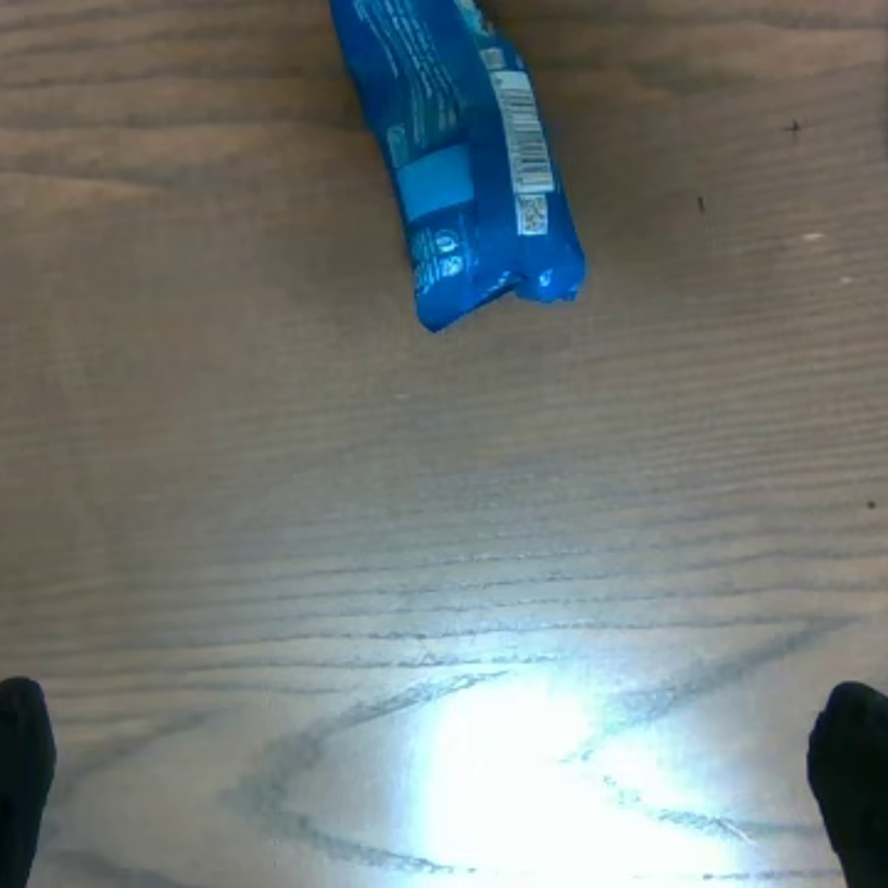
Question: I need to point straight at the barcode at (514,94). How much left/right, how much up/down (centimetres)? No need to be exact. Number only. Count right and up as positive.
Answer: +3, +6

Question: What distance lies between the blue packet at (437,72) and the tips of the gripper (centimetres)? No need to be exact. Number only.
Answer: 20

Question: Find the distance between the barcode at (514,94) and the camera. (in centimetres) No need to be exact. Number only.
Answer: 23

